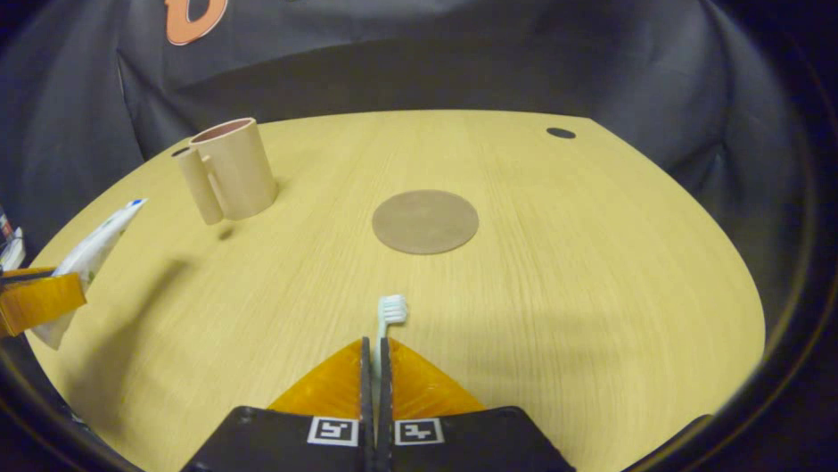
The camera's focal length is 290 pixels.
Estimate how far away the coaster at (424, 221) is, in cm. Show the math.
Physical size ≈ 9.5 cm
Edge pixels: (372, 222), (479, 222)
Size in the image = 479 − 372 = 107 px
Distance from the camera = focal length × physical size ÷ size in the image = 290 × 9.5 ÷ 107 = 25.7 cm
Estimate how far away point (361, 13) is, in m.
0.44
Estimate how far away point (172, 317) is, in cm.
17.6
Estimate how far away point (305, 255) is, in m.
0.23
